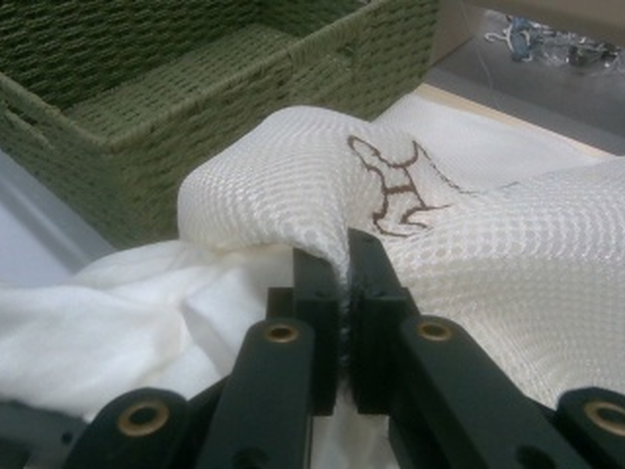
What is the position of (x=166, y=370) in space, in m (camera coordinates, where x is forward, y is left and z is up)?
(0.111, 0.039, -0.036)

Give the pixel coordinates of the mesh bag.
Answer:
[506,243]

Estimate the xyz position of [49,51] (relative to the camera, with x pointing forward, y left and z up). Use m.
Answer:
(0.382, 0.245, 0.170)

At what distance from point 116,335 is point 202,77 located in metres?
0.413

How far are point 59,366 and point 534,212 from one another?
0.146 m

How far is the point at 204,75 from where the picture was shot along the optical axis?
1.549ft

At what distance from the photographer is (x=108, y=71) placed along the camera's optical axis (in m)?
0.435

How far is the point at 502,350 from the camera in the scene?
0.138m

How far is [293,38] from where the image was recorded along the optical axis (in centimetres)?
53.6

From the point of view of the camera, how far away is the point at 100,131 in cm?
40.2

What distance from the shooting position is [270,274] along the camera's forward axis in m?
0.117

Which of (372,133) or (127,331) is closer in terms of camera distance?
(127,331)

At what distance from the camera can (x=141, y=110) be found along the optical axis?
0.425m

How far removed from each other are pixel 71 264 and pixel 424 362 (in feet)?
1.008

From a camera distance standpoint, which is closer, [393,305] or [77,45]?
[393,305]

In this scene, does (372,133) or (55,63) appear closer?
(372,133)

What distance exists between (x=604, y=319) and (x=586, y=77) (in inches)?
77.88

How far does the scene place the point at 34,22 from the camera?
360 mm
